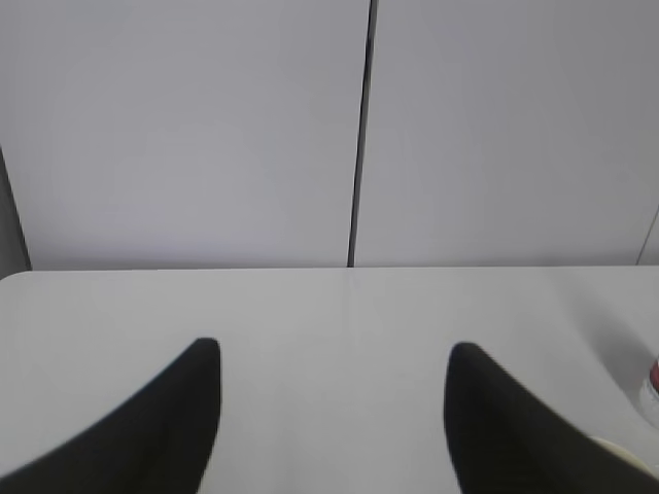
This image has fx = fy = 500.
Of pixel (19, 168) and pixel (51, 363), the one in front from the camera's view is pixel (51, 363).
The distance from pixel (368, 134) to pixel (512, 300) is 26.0 cm.
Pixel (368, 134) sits 59.9 cm from the camera.
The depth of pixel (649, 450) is 42.3 cm.
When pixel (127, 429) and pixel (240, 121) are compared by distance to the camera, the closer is pixel (127, 429).
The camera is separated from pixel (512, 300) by 60.2 cm.
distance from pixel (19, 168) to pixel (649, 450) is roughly 70.1 cm
